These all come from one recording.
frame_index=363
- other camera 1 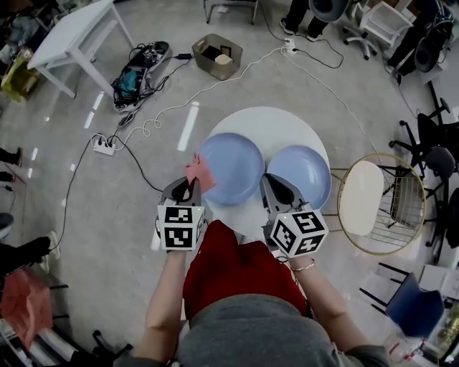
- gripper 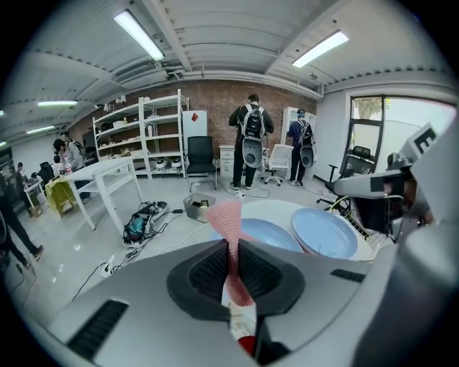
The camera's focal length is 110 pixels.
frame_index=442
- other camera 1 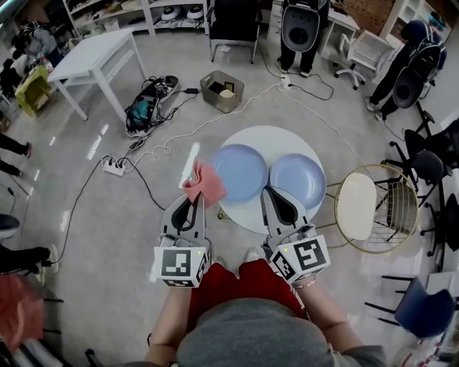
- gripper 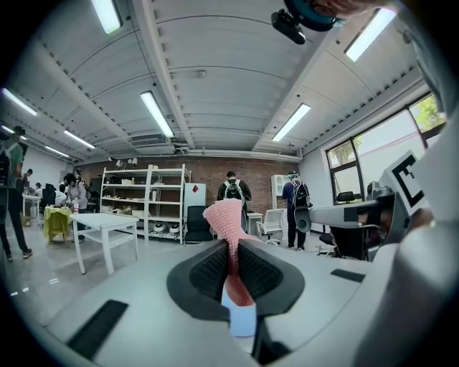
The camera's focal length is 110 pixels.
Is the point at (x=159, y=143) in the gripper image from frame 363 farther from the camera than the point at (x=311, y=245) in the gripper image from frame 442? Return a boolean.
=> True
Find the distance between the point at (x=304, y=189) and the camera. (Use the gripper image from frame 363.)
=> ~2.16 m
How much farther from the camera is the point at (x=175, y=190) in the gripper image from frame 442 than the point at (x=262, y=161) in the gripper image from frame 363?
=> 0.64 m
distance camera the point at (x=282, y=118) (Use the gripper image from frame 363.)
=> ~2.64 m
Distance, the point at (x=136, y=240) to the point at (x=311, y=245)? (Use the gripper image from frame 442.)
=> ~3.18 m
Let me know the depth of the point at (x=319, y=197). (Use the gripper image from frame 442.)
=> ~2.73 m
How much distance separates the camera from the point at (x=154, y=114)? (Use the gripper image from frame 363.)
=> ~2.24 m
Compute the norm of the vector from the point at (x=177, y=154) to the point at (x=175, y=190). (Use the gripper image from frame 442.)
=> ~1.16 m
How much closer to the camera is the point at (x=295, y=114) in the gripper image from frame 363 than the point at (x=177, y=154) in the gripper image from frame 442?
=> 0.83 m
